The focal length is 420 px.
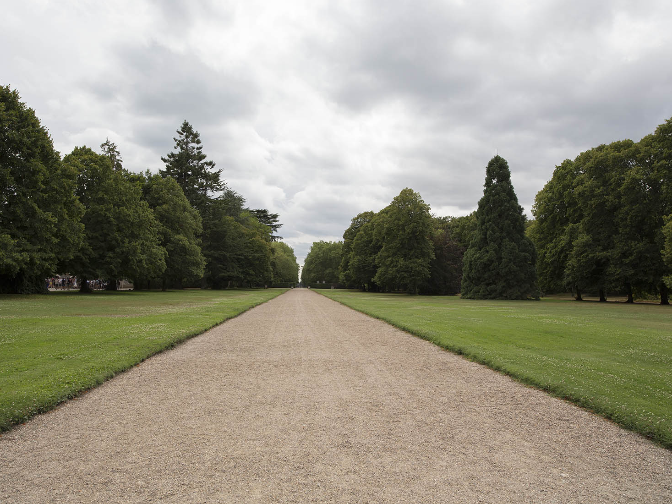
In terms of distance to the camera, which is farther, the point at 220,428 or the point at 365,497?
the point at 220,428

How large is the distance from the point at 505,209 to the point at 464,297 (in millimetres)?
11143

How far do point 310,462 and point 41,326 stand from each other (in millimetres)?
14066

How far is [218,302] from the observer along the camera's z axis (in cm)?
3133

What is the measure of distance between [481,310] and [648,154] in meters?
27.1

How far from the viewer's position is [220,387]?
721 centimetres

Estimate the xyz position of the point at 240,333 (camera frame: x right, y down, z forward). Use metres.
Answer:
(-3.40, 2.89, 14.59)

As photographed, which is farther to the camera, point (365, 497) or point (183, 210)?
point (183, 210)

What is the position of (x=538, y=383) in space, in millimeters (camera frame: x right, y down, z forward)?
(3720, 2420, 7836)

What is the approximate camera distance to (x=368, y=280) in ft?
248

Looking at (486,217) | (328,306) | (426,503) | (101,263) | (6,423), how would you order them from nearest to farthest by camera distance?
1. (426,503)
2. (6,423)
3. (328,306)
4. (101,263)
5. (486,217)

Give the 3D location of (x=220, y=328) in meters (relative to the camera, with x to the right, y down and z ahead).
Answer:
(-4.53, 2.98, 15.97)

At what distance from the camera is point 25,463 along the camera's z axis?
4.09 meters

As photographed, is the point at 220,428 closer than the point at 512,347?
Yes

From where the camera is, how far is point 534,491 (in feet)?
12.5

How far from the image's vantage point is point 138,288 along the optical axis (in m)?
59.6

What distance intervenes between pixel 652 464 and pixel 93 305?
28003 millimetres

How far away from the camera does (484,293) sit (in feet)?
159

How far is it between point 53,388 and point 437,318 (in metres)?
16.6

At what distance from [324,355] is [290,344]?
208cm

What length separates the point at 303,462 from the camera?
13.8 ft

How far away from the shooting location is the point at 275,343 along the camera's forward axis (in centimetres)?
1236

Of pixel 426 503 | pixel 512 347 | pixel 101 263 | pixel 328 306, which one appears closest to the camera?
pixel 426 503
